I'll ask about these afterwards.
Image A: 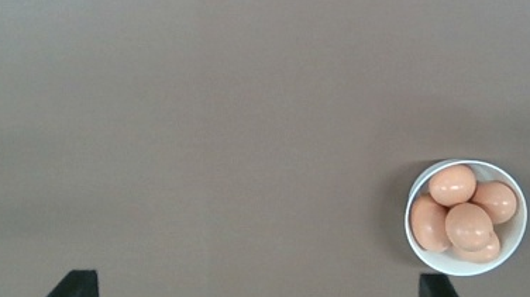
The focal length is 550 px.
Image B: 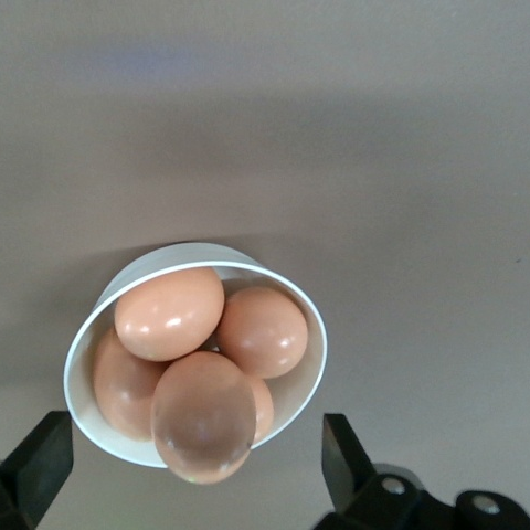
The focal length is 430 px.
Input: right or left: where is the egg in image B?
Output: Left
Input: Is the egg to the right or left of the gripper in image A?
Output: Right
